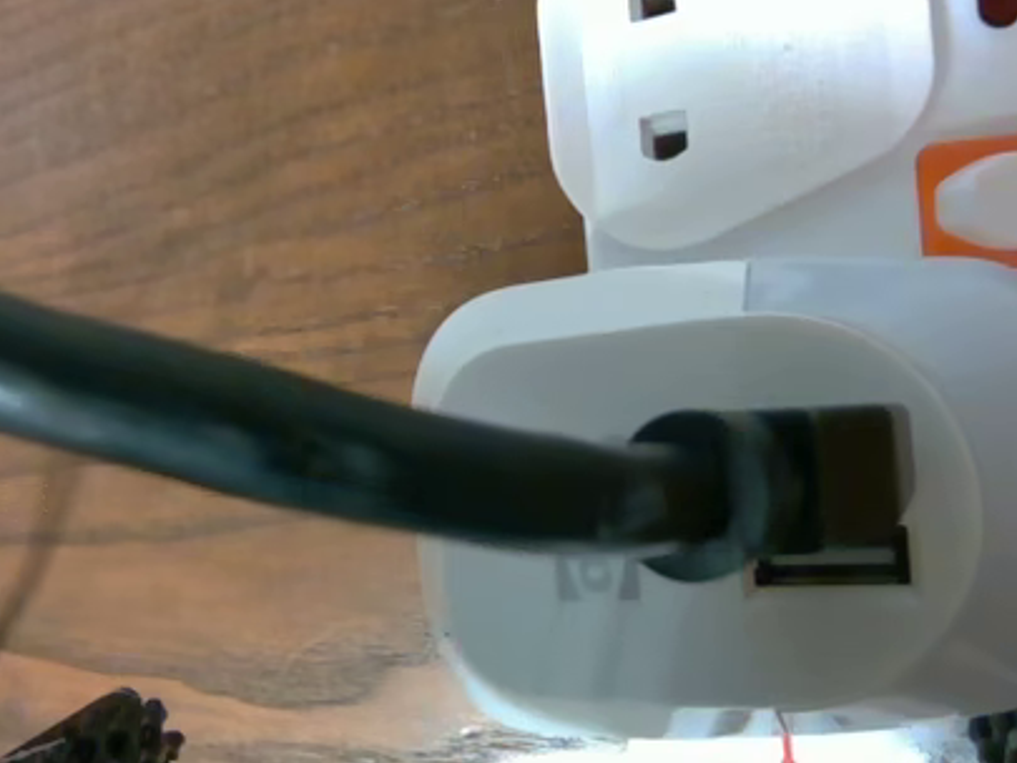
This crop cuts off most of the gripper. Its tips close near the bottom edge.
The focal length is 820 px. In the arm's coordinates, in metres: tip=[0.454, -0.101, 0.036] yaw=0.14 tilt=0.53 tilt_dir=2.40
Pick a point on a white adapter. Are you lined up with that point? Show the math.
White adapter: at (596, 646)
Where the gripper would land: (532, 736)
Error right in the picture ≈ 0.011 m
Error up in the picture ≈ 0.015 m
Picture right, in the arm's axes = (cos(yaw), sin(yaw)) = (cos(0.14), sin(0.14)) = (0.990, 0.140)
Picture up, in the arm's axes = (-sin(yaw), cos(yaw)) = (-0.140, 0.990)
Move = error right * picture right + error up * picture up = 0.011 * (0.990, 0.140) + 0.015 * (-0.140, 0.990) = (0.009, 0.016) m
Target = tip + move = (0.454, -0.101) + (0.009, 0.016) = (0.463, -0.085) m
Distance to move = sqrt(0.009^2 + 0.016^2) = 0.018 m
Lined up (within 0.02 m)? 0.018 < 0.02, so yes
